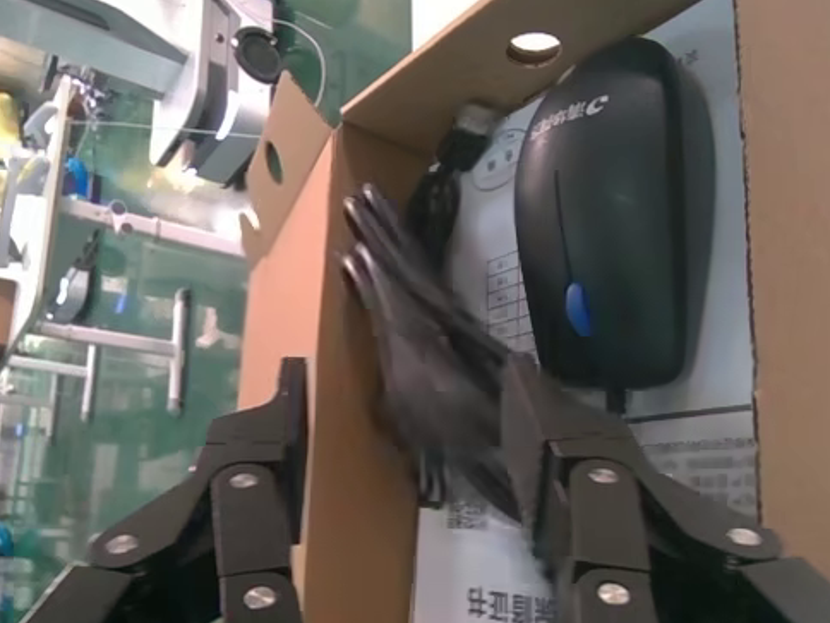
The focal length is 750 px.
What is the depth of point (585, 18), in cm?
24.5
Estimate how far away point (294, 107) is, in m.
0.352
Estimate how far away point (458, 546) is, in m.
0.298
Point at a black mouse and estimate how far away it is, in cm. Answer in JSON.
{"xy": [606, 196], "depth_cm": 21.2}
